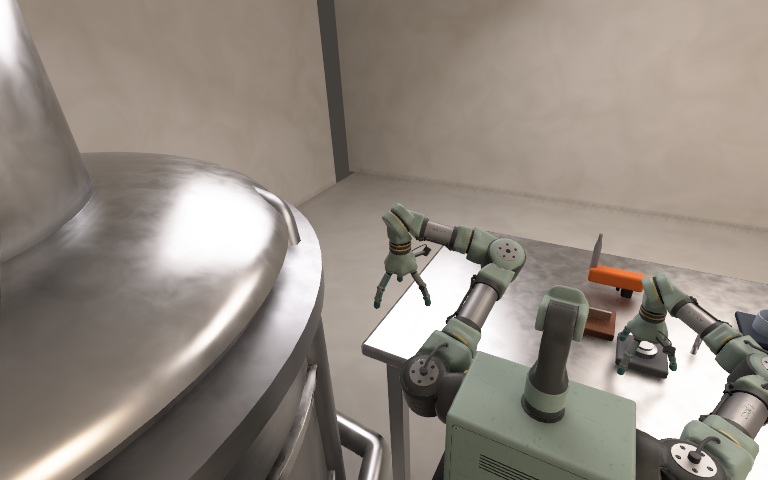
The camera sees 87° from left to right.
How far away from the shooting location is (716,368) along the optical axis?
1176 mm

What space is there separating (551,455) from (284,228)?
1.980 feet

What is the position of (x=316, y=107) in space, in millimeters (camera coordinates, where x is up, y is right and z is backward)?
(1438, -733, -4412)

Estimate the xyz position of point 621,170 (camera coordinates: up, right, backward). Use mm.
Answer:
(659, 2251, -3853)

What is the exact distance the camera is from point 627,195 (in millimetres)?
3924

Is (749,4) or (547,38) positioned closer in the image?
(749,4)

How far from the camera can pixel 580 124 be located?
3.847 meters

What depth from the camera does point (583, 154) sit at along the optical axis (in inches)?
155.51

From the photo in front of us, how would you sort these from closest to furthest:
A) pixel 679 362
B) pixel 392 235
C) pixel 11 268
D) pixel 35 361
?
pixel 35 361 < pixel 11 268 < pixel 392 235 < pixel 679 362

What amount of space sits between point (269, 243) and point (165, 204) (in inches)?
7.71

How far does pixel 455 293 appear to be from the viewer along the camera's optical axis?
154.6cm

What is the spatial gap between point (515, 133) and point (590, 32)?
3.465 feet

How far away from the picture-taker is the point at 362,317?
2761mm

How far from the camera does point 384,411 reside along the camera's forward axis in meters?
2.097

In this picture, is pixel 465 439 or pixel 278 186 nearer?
pixel 465 439

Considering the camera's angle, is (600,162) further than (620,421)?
Yes

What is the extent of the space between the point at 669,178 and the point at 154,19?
14.286ft

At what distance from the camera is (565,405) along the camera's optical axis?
2.211 ft

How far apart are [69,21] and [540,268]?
2890 mm

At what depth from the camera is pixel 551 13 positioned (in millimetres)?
3570

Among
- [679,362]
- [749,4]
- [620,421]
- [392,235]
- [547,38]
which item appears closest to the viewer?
[620,421]

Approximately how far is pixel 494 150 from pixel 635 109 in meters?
1.303

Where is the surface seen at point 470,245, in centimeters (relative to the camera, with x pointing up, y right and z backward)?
(-1.4, 21.4, -100.6)
